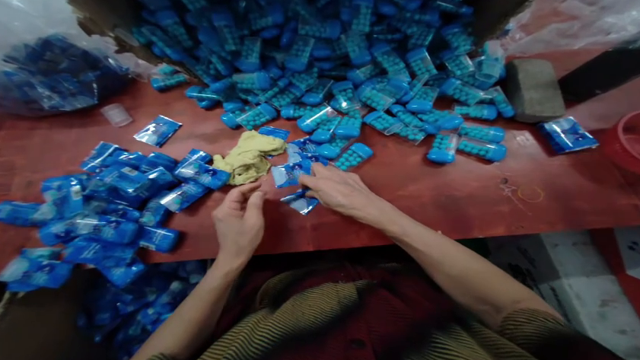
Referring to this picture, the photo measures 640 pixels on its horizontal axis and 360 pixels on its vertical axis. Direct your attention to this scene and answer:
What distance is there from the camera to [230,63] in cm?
39.5

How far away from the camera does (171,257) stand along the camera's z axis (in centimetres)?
35.5

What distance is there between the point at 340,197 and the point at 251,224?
115 millimetres

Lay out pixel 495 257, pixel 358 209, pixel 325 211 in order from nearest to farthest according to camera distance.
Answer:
1. pixel 358 209
2. pixel 325 211
3. pixel 495 257

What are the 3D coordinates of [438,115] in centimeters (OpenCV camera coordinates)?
(19.5, -14.2, 39.1)

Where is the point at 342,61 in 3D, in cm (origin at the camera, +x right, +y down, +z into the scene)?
(4.2, -29.2, 42.4)

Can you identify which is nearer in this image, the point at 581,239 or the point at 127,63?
the point at 127,63

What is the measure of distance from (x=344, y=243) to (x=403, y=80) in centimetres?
36.3

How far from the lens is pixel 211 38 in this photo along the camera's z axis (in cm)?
34.7

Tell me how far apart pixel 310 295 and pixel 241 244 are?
0.117 m

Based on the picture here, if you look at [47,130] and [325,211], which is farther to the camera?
[47,130]

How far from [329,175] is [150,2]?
1.462ft

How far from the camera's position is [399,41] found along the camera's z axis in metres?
0.419

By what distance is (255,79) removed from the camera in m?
0.378

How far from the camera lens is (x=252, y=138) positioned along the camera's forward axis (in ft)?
1.312

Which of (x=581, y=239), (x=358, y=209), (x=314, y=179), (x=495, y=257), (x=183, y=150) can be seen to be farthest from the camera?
(x=495, y=257)

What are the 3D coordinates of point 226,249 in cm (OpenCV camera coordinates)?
(-10.8, 10.5, 28.2)

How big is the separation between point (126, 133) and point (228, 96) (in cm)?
21.0

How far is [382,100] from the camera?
1.286 feet

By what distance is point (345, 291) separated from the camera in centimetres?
30.6

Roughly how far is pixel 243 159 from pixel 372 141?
0.706ft

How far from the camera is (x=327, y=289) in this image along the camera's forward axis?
1.020 feet

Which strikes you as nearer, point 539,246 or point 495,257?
point 539,246
